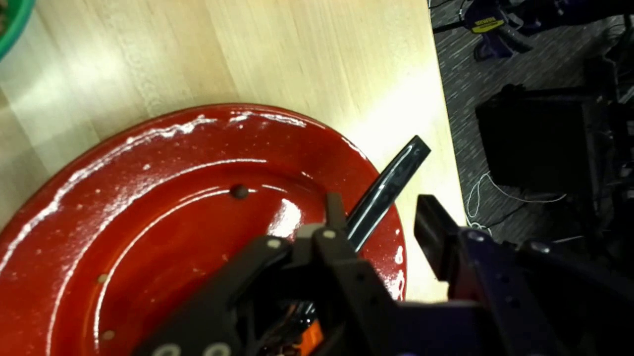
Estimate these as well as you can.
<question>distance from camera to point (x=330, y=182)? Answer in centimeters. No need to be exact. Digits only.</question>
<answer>24</answer>
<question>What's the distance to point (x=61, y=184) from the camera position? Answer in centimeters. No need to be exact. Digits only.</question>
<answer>16</answer>
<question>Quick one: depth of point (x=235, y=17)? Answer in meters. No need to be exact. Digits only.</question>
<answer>0.21</answer>
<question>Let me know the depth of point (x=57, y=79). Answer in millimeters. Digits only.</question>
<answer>174</answer>
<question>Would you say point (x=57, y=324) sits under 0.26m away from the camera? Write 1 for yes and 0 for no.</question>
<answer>1</answer>
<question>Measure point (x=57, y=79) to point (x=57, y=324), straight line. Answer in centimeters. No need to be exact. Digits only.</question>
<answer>12</answer>
